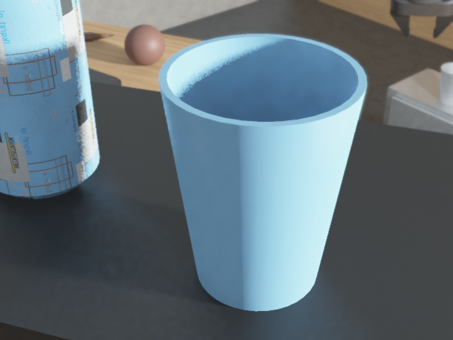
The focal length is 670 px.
more distant of the ball near (144, 44) / the cup near (260, 168) ... the ball
pixel (175, 227) z-depth ... 32.3 cm
pixel (187, 153) distance from lens ... 23.8 cm
